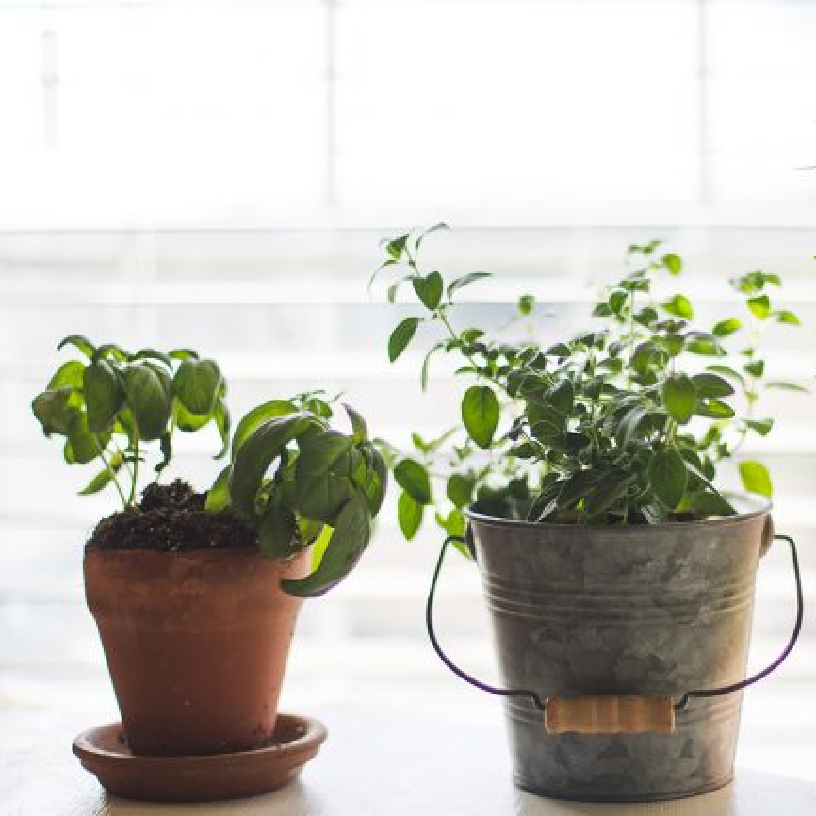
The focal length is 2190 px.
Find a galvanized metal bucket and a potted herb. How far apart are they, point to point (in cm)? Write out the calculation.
Galvanized metal bucket: at (622, 651), depth ≈ 95.7 cm
Potted herb: at (605, 522), depth ≈ 98.4 cm
Difference in the image plane ≈ 5.5 cm
Depth difference = 98.4 − 95.7 = 2.7 cm
Total distance = √(difference in the image plane² + depth difference²) = √(5.5² + 2.7²) = 6.1 cm
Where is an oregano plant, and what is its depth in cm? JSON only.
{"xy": [588, 402], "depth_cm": 98.8}
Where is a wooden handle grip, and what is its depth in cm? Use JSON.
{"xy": [609, 715], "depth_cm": 94.6}
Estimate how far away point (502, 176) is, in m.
1.182
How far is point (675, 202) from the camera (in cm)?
117.8
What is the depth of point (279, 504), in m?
0.970
